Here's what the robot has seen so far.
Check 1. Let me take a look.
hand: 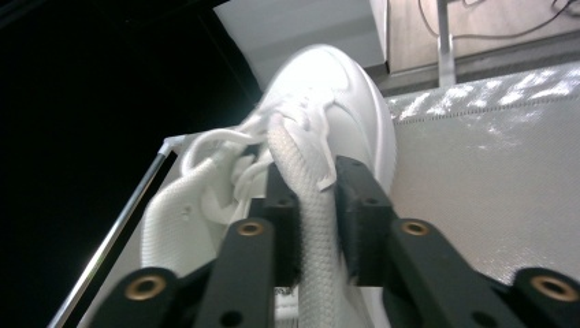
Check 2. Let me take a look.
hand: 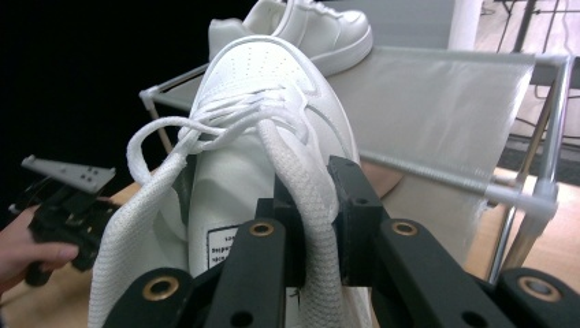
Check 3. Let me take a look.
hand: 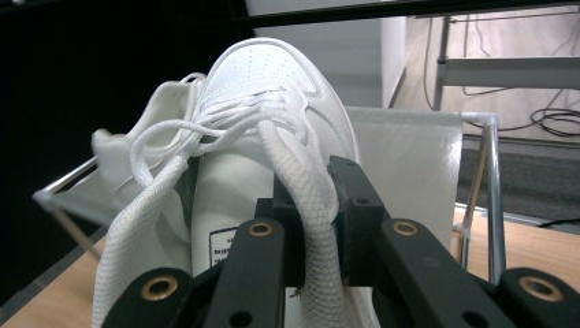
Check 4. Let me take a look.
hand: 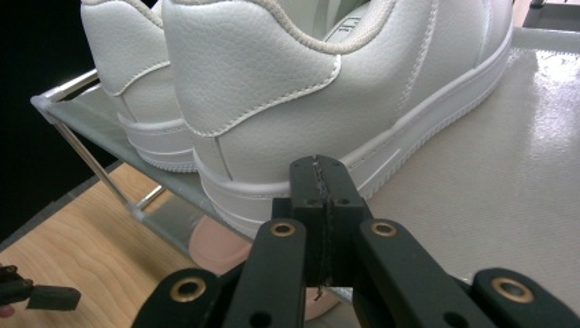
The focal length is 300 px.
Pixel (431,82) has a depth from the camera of 0.5 feet.
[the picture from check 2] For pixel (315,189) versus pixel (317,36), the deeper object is pixel (317,36).
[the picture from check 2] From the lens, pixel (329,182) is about 0.3 feet away.
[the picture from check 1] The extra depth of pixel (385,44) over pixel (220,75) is 1.1 feet.
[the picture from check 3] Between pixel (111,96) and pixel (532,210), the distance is 5.8 feet.
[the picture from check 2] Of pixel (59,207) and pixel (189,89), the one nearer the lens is pixel (59,207).
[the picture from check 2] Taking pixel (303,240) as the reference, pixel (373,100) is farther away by 0.8 feet.
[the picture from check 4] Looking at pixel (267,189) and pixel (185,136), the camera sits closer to pixel (267,189).
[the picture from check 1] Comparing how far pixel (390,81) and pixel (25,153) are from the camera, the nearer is pixel (25,153).
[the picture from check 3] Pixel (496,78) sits 4.7 feet from the camera.
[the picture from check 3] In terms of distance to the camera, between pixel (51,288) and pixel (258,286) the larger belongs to pixel (51,288).
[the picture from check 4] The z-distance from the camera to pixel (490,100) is 0.6 feet.
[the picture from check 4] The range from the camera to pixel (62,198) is 3.9 feet.
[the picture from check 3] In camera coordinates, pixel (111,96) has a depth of 4.1 feet.
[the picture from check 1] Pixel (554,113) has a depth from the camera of 0.6 feet.
